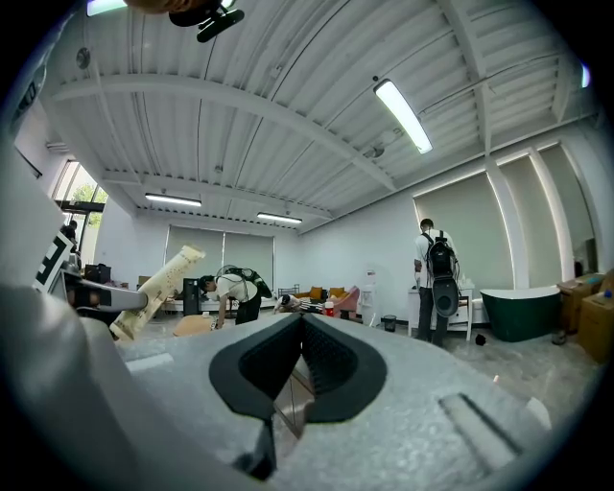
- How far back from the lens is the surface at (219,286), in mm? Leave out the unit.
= 1631
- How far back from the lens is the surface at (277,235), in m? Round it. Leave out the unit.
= 5.10
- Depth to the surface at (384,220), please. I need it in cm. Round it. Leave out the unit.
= 304
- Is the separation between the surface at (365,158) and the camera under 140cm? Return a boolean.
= false
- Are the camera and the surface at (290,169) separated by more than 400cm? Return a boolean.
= false
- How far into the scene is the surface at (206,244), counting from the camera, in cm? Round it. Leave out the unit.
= 389
